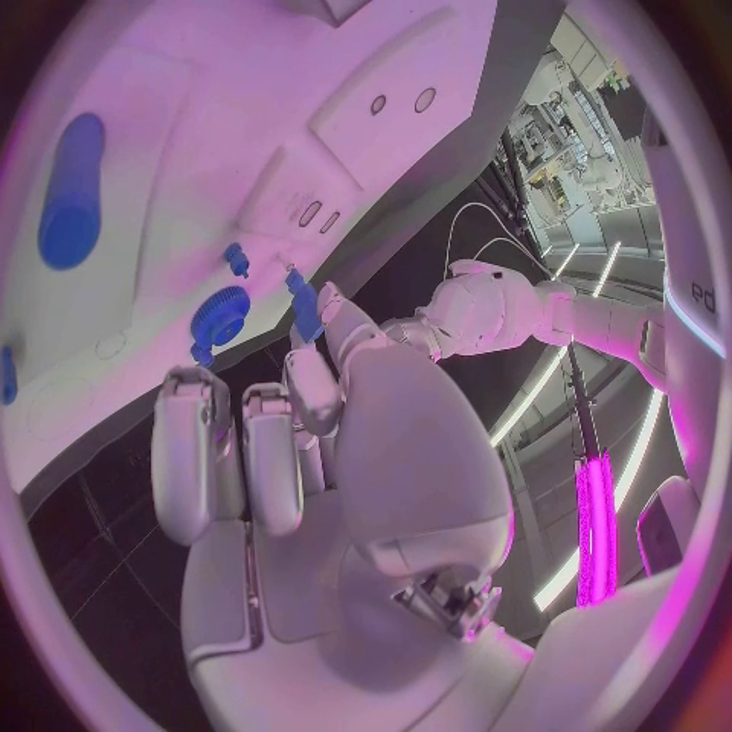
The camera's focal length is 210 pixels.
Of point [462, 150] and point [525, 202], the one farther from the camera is point [525, 202].
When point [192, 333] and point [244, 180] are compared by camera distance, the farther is point [192, 333].
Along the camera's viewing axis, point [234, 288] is sixteen centimetres out.
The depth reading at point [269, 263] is eighteen centimetres.
